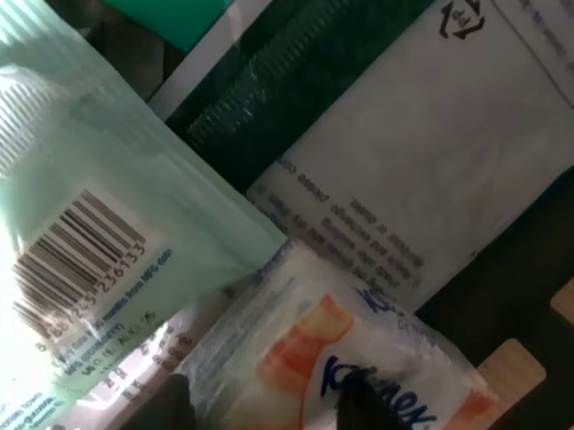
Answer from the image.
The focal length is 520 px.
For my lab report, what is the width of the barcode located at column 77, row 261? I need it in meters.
0.013m
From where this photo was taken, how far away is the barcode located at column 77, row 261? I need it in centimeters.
8.3cm
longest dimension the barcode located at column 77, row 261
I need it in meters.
0.023m
